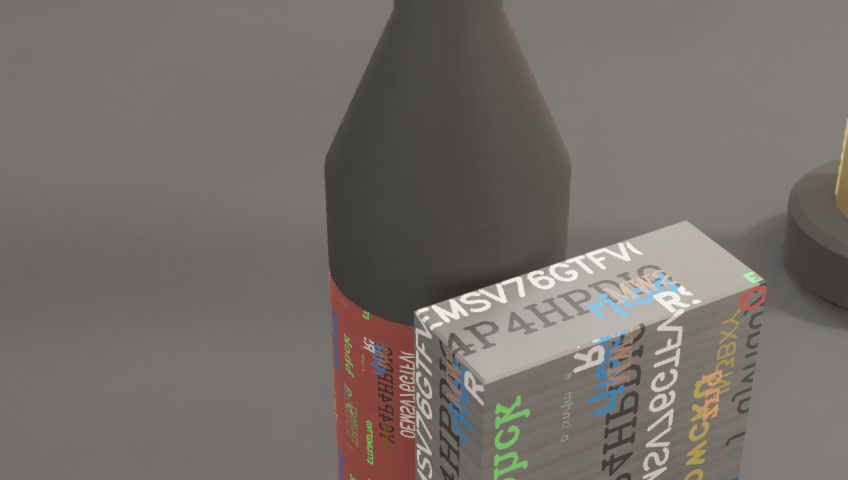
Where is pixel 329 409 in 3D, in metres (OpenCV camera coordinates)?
(-0.041, 0.073, 0.664)

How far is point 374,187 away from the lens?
0.446 m

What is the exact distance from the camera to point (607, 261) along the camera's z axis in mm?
458

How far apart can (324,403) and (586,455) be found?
239 millimetres

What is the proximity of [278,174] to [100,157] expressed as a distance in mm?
101

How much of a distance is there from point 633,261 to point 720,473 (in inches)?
3.13

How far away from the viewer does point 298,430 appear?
0.653 meters

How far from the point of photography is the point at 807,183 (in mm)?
752

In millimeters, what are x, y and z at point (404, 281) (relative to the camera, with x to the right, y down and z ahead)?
(-6, 12, 454)

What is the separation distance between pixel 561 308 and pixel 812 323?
0.312m

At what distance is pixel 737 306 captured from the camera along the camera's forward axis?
0.448 meters

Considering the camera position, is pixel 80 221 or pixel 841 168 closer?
pixel 841 168

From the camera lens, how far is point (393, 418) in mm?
485

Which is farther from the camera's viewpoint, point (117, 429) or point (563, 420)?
point (117, 429)

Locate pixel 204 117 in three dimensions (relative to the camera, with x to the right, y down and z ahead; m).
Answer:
(-0.126, -0.070, 0.884)

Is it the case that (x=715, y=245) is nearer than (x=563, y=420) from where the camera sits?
No

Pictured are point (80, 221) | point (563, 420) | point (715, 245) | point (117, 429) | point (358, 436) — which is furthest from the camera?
point (80, 221)

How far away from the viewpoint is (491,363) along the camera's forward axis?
41.7cm

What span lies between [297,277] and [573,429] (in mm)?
329

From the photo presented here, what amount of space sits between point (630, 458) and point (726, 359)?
0.135ft

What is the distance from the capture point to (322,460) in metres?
0.637

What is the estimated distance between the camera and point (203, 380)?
0.681 metres

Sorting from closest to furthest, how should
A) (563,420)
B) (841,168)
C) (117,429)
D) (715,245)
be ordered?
1. (563,420)
2. (715,245)
3. (117,429)
4. (841,168)
